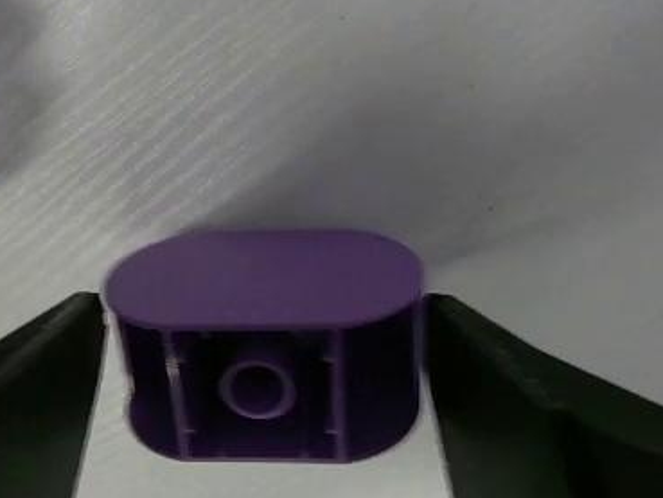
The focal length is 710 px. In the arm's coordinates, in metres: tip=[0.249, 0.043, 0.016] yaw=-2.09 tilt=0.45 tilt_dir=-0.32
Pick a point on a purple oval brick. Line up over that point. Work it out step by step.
Purple oval brick: at (272, 344)
Where the gripper would land: (259, 310)
Gap right in the picture ≈ 0.004 m
Gap up in the picture ≈ 0.005 m, after correcting for the viewing angle (in raw pixels, the point is below the landing spot)
Picture right, in the arm's axes = (cos(yaw), sin(yaw)) = (cos(-2.09), sin(-2.09)) = (-0.496, -0.868)
Picture up, in the arm's axes = (-sin(yaw), cos(yaw)) = (0.868, -0.496)
Move = gap right × picture right + gap up × picture up = 0.004 × (-0.496, -0.868) + 0.005 × (0.868, -0.496) = (0.002, -0.006) m
New position = tip + move = (0.249, 0.043) + (0.002, -0.006) = (0.251, 0.037) m
Length of the move = √(0.002² + (-0.006)²) = 0.006 m
Lined up before the move (within 0.02 m)? 0.006 < 0.02, so yes
